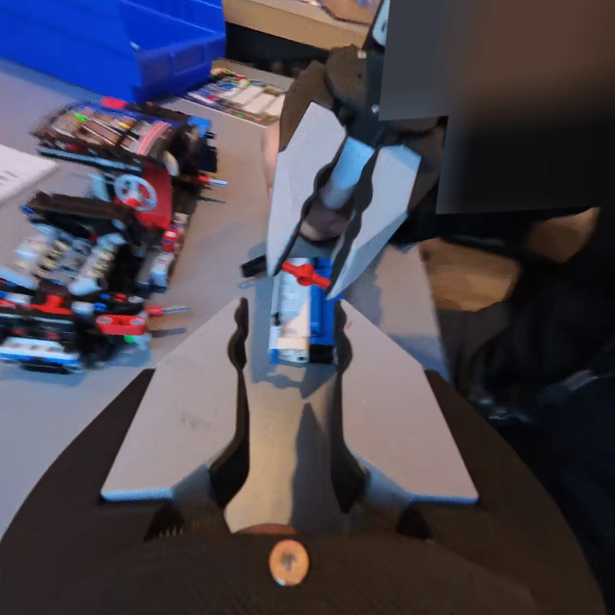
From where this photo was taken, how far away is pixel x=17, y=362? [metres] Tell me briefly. In this image, the depth of pixel x=17, y=362 is roughly 0.163m.
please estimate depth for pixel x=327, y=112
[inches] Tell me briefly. The depth of pixel x=327, y=112 is 7.4in.
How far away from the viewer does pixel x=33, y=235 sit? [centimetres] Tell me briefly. The estimated depth of pixel x=33, y=235 from the camera is 23.2cm.
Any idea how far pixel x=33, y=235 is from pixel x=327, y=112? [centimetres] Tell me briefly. Pixel x=33, y=235 and pixel x=327, y=112 are 21.9cm apart.
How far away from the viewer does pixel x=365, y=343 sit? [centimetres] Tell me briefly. The camera is separated from pixel x=365, y=343 by 10.4cm.
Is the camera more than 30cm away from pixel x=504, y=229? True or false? True.
